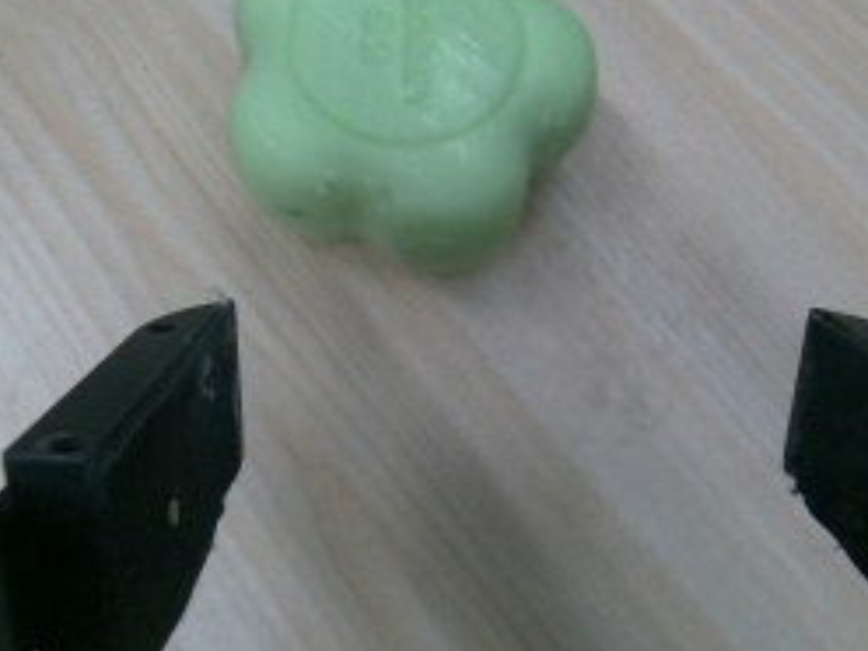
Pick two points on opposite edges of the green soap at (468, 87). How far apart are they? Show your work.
Real size ≈ 5.8 cm
Endpoints: (239, 87), (593, 87)
Size in pixels = 593 - 239 = 354 px
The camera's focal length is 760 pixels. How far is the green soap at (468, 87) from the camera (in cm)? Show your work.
Distance from the camera = focal length * real size / size in pixels = 760 * 5.8 / 354 = 12.5 cm
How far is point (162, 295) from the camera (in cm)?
14.6
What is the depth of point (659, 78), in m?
0.163
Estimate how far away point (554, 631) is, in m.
0.136
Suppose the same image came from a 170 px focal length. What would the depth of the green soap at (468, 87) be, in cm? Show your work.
Distance from the camera = focal length * real size / size in pixels = 170 * 5.8 / 354 = 2.8 cm
